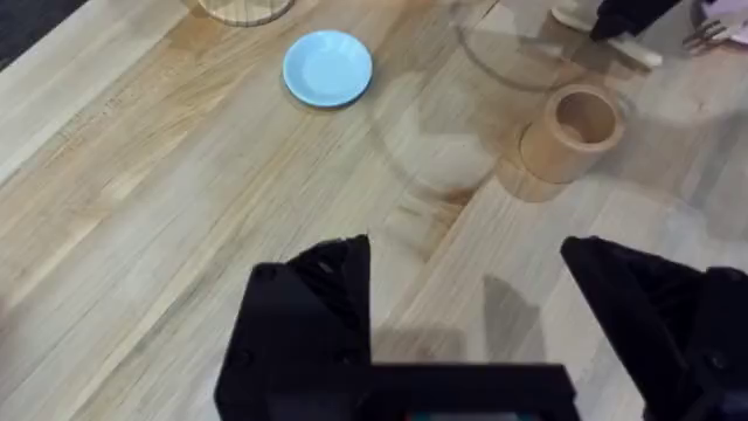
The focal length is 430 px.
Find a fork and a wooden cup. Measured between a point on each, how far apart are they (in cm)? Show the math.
Fork: pixel (720, 27), depth: about 39.8 cm
Wooden cup: pixel (549, 156), depth: about 32.9 cm
Gap across the image: about 22.8 cm
Depth gap = 39.8 - 32.9 = 6.9 cm
Distance = sqrt(gap across the image^2 + depth gap^2) = sqrt(22.8^2 + 6.9^2) = 23.8 cm
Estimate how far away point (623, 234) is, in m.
0.34
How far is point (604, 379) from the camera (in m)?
0.31
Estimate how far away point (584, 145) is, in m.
0.30
